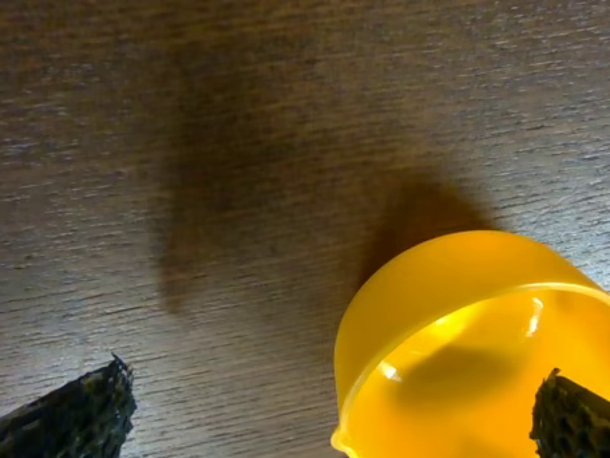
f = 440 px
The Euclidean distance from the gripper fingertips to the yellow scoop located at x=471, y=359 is 0.046 m.
